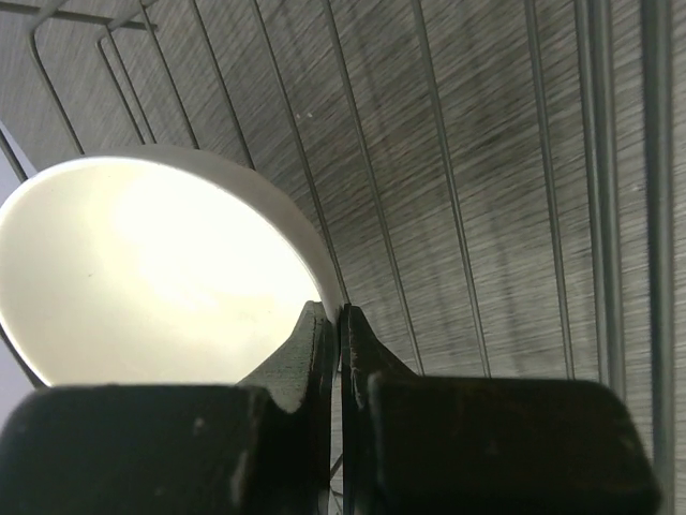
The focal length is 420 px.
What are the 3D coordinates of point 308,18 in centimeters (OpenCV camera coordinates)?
(-1.4, -9.5, 16.5)

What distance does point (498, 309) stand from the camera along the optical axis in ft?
0.58

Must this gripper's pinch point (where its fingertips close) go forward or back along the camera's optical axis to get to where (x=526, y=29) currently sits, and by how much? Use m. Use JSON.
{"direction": "back", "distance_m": 0.021}

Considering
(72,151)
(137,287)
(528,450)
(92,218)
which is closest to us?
(528,450)

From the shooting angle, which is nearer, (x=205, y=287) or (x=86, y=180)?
(x=86, y=180)

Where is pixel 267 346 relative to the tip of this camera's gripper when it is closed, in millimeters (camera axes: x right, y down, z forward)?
(-29, 18, 30)

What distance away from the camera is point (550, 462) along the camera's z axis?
1.20 inches

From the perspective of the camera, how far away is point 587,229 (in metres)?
0.14

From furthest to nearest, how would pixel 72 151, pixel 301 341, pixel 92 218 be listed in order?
pixel 72 151 → pixel 92 218 → pixel 301 341

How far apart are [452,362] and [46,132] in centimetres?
33.8

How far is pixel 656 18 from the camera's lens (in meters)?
0.11

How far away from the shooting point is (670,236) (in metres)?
0.13

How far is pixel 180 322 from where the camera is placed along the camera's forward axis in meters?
0.18

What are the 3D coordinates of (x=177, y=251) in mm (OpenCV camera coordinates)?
(-69, -3, 174)

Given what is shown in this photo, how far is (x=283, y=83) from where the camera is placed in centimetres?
18.5

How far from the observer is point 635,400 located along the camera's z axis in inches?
6.36

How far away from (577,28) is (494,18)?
0.080 feet

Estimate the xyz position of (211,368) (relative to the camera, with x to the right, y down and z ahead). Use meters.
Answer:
(-0.058, 0.047, 0.183)

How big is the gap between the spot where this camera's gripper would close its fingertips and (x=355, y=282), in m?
0.07

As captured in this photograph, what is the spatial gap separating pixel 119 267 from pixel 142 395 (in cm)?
15.6

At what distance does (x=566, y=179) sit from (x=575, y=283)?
0.04m

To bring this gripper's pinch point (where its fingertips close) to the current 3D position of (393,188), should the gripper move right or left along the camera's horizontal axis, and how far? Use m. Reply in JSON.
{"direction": "right", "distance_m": 0.024}

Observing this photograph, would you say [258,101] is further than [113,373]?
Yes

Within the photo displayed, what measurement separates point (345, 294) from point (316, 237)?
88 millimetres

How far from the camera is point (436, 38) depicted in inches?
5.63

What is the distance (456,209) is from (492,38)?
6.1 centimetres

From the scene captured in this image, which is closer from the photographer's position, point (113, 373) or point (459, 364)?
point (113, 373)
